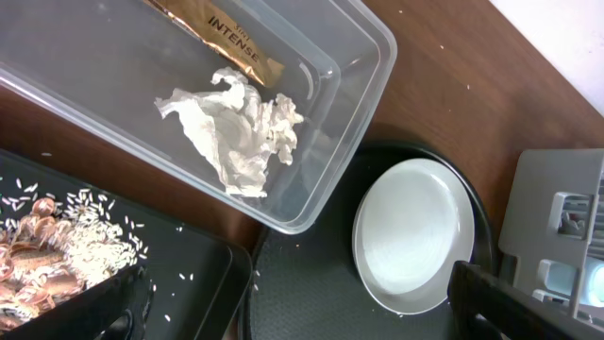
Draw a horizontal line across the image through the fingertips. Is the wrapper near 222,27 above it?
yep
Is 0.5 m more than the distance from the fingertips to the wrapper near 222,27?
yep
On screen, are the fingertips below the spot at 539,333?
nope
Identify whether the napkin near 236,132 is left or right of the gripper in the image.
left
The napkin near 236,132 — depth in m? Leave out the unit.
0.268
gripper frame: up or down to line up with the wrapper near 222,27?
up
